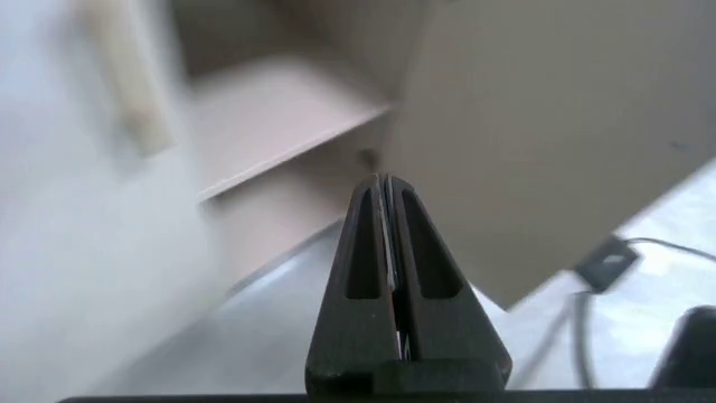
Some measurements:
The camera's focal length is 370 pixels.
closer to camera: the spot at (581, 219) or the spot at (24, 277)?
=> spot at (24, 277)
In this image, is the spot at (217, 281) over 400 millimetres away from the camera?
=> Yes.
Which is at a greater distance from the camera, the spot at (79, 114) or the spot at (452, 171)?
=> spot at (452, 171)
